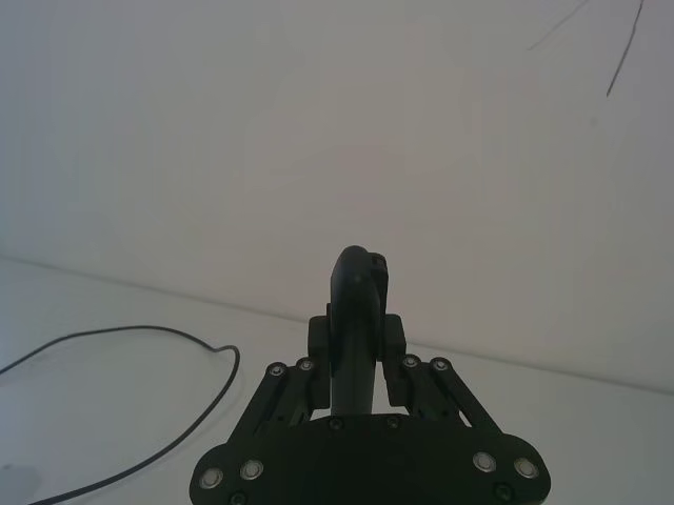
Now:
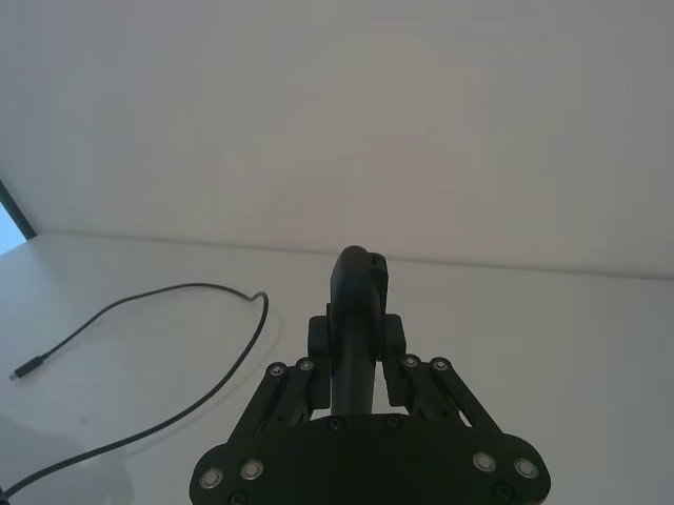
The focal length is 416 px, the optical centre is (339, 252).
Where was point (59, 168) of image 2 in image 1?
[34, 193]
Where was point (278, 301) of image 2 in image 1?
[244, 356]
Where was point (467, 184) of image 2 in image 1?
[442, 265]
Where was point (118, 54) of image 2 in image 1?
[129, 96]
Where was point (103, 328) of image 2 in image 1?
[48, 363]
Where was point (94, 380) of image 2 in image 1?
[27, 418]
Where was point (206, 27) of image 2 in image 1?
[222, 88]
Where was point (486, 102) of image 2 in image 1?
[467, 193]
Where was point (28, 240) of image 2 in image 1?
out of view
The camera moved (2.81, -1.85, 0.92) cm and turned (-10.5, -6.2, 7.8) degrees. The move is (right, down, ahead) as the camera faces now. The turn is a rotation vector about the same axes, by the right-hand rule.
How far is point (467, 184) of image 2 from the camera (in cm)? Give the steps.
Same point in image 1: (442, 265)
Lens distortion: small
With the camera's turn undone = (442, 265) rotated by (10.5, 6.2, -7.8) degrees = (489, 169)
Disparity in x = 489 - 467 = 22 px
Pixels from centre = 489 - 339 = 150 px
Depth = (focal length * move right - pixels from centre * move ahead) / disparity = (416 * 2.81 - 150 * 0.92) / 22 = (1168.96 - 138) / 22 = 1030.96 / 22 = 46.9 cm
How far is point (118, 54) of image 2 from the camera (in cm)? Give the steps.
Same point in image 1: (129, 96)
Lens distortion: small
With the camera's turn undone = (129, 96) rotated by (10.5, 6.2, -7.8) degrees = (144, 42)
Disparity in x = 144 - 118 = 26 px
Pixels from centre = 144 - 339 = -195 px
Depth = (focal length * move right - pixels from centre * move ahead) / disparity = (416 * 2.81 - (-195) * 0.92) / 26 = (1168.96 - (-179.4)) / 26 = 1348.36 / 26 = 51.9 cm
